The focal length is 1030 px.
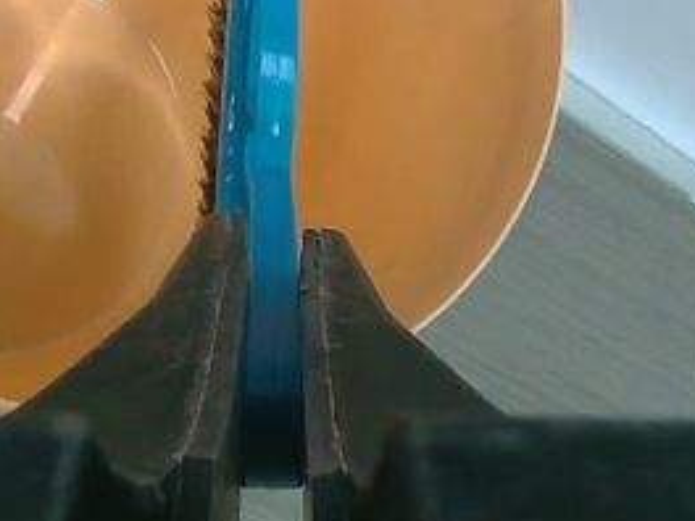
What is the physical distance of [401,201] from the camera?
30.1 cm

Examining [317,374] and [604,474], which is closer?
[604,474]

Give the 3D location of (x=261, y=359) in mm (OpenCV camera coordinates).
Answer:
(-9, 10, 113)

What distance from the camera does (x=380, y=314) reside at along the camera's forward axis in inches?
4.24

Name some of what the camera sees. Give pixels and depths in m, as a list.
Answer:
- brush (264, 67): 0.142 m

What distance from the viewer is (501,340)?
550 millimetres

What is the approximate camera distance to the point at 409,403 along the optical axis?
0.086 metres

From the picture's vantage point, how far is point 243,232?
135 mm

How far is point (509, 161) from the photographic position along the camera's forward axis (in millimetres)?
275

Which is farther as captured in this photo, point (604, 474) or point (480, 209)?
point (480, 209)

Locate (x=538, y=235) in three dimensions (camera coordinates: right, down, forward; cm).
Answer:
(10.4, -1.5, 57.2)

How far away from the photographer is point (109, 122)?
0.408 meters

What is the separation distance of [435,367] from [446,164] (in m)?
0.206

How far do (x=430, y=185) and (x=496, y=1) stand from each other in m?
0.059

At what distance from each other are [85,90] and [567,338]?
29.7 centimetres

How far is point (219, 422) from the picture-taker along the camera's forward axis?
8.3 centimetres

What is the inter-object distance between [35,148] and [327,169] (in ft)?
0.438
